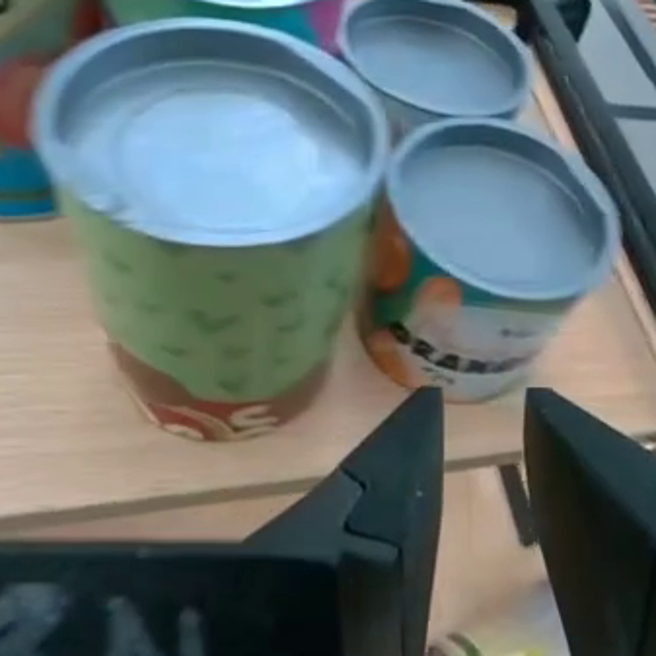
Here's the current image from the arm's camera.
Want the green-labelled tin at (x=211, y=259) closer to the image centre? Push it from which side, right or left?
left
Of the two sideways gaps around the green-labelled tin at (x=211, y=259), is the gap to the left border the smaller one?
yes
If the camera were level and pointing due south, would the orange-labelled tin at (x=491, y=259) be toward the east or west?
west
